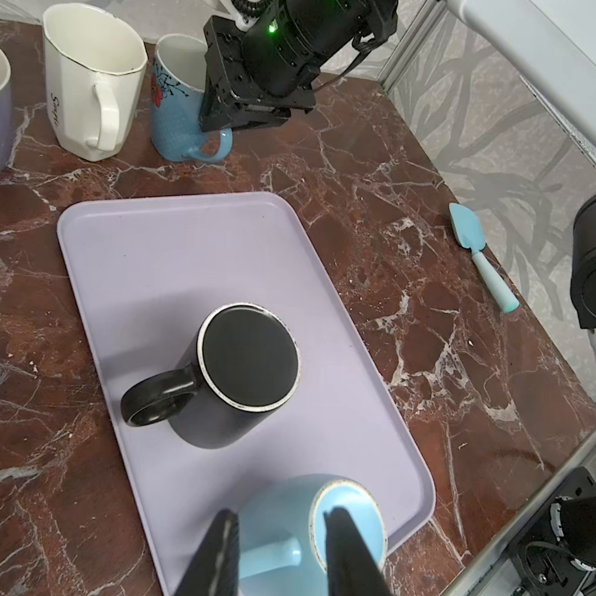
Which direction of camera yaw, right or left, would bring the blue floral mug at (174, 101) closer to the middle of the image?
=> Left
After a horizontal flip of this photo, the gripper would be on which side of the blue floral mug at (174, 101): left or right?
=> Left
Which way, left or right, would I slide the gripper in a photo edit to move it away from the cream mug at (90, 75)?
=> Right
